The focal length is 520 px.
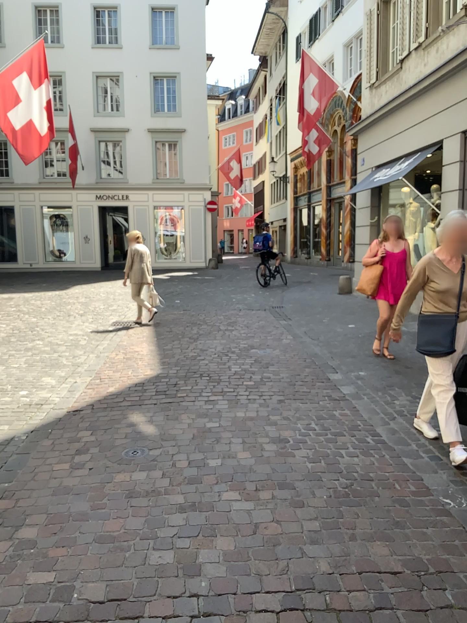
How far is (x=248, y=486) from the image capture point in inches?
122

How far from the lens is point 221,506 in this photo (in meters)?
2.89

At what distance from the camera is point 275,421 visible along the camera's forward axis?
419 centimetres

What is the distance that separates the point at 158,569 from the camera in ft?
7.76

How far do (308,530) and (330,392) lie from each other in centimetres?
238

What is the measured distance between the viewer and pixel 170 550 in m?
2.51

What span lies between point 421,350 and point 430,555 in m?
1.43

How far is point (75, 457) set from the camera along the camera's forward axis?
3566 mm

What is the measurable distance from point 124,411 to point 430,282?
2.66 m

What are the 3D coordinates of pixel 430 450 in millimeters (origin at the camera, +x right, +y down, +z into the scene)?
(1395, 1000, 3721)

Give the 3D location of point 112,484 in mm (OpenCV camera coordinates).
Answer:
(-744, 1060, 3174)

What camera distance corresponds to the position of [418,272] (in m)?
3.68

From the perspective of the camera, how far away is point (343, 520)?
2764 millimetres

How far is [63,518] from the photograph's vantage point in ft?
9.24

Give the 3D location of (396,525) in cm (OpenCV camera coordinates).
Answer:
(85, 113, 274)

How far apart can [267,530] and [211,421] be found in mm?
1587

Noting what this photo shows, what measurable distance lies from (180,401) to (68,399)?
3.45ft

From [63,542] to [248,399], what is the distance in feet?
7.78
